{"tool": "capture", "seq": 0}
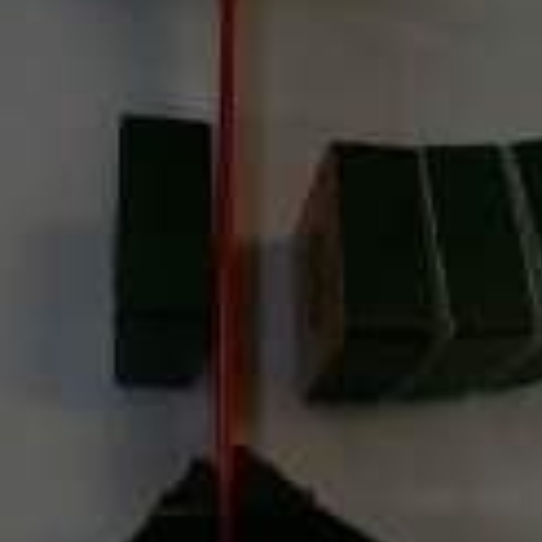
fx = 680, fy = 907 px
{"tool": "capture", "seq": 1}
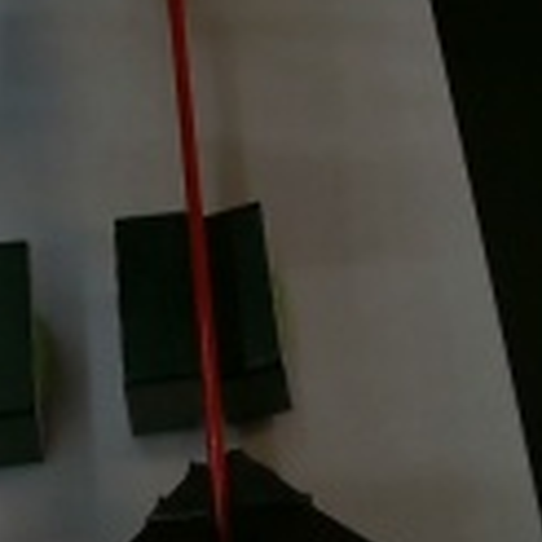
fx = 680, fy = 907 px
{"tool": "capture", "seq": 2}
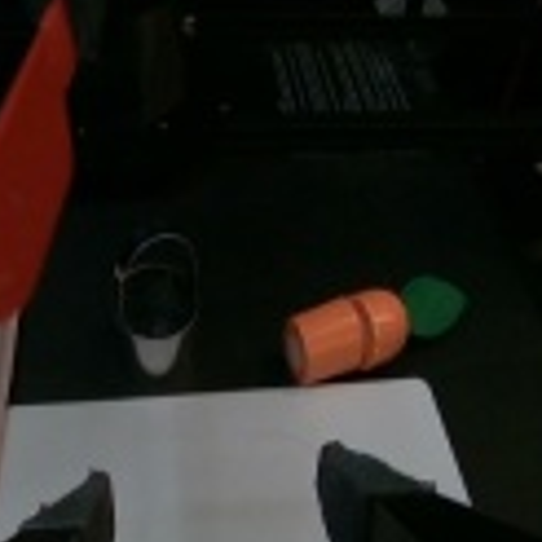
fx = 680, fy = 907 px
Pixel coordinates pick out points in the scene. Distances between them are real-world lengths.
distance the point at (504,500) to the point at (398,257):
154 mm
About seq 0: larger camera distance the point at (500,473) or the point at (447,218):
the point at (500,473)
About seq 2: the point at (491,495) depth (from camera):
359 mm
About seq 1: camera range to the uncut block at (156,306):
157 mm
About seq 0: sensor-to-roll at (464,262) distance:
138 mm
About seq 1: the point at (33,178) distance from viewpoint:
197 mm
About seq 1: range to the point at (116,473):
172 mm
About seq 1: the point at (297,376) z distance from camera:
193 mm
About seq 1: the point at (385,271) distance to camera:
211 mm
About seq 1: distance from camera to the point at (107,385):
180 mm
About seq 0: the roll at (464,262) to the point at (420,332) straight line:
15 mm
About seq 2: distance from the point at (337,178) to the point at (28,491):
295 mm
